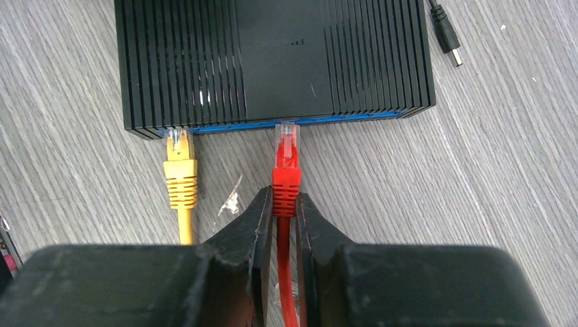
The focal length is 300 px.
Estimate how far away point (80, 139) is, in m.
0.143
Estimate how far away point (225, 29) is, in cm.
12.7
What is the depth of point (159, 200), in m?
0.146
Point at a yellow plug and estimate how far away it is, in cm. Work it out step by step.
Location: (179, 165)
Opposite edges: (168, 187), (196, 187)
Apparent size = 196 - 168 = 28 px
Actual size ≈ 1.2 cm
Distance = focal length · actual size / apparent size = 300 · 1.2 / 28 = 12.9 cm
